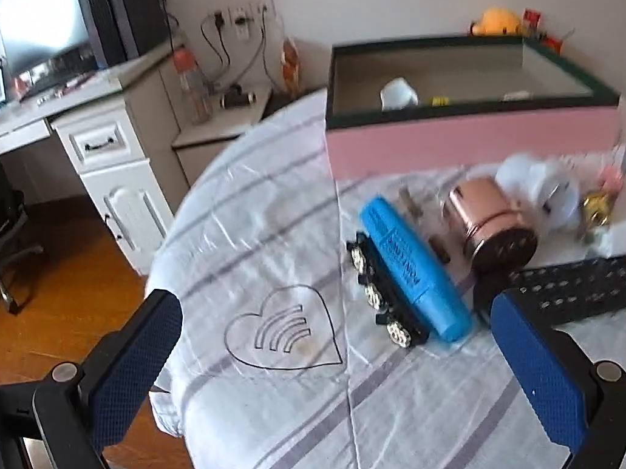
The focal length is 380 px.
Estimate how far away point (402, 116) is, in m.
0.291
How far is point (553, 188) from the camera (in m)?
0.207
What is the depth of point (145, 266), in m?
1.239
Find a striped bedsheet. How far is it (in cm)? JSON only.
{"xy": [336, 448], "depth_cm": 13.8}
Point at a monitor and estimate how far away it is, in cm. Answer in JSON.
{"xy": [39, 21], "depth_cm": 105.3}
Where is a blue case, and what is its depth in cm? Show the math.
Pixel: (418, 273)
Edges: (396, 283), (434, 257)
Apparent size = sqrt((434 - 396)^2 + (283 - 257)^2) = 46 px
Physical size: about 2.6 cm
Depth = focal length * physical size / apparent size = 380 * 2.6 / 46 = 21.5 cm
